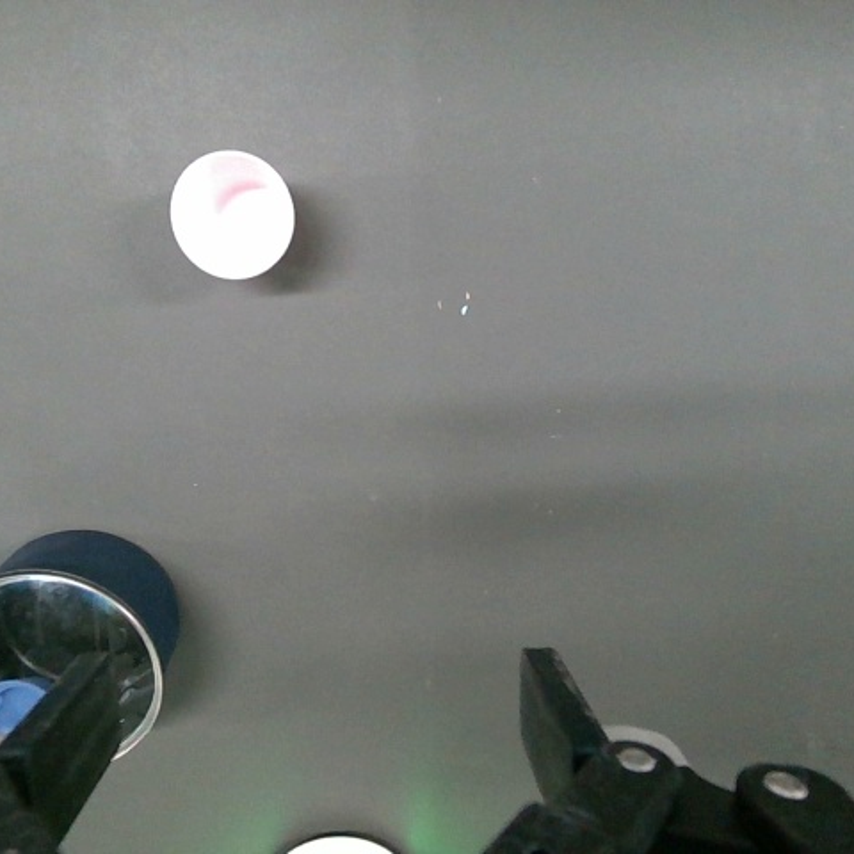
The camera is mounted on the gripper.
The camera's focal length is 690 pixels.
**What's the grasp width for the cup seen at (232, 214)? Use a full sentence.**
Side to side, the width of the cup seen at (232, 214) is about 8.0 centimetres.

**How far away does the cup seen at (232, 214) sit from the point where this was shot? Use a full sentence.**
In this image, the depth of the cup seen at (232, 214) is roughly 47.1 centimetres.

